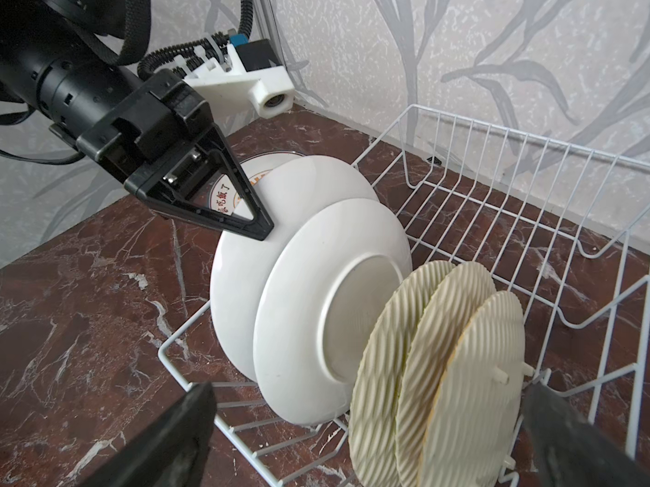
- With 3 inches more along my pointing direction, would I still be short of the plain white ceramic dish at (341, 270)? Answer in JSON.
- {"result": true}
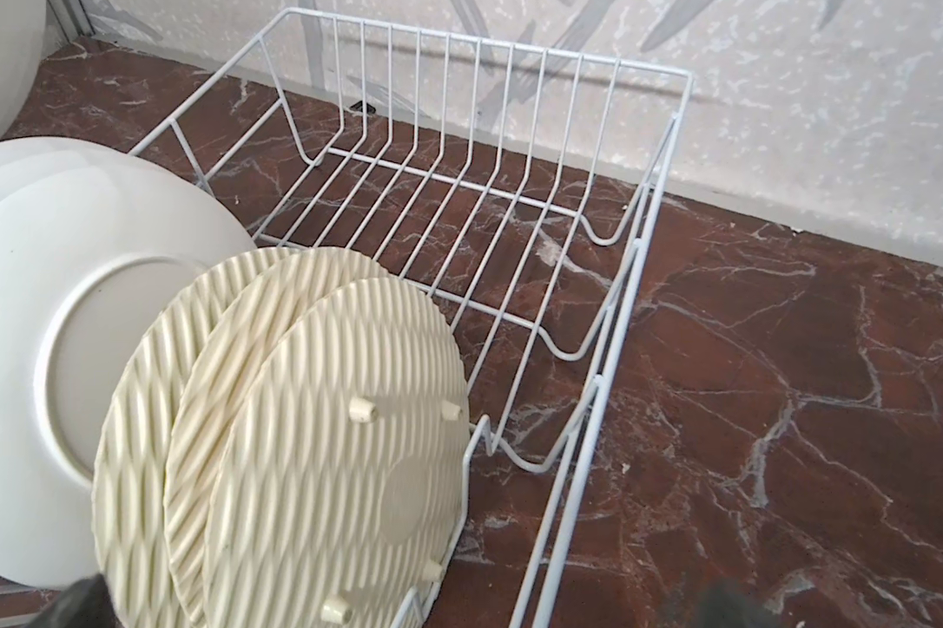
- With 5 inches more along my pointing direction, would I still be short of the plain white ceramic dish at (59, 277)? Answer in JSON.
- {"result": true}
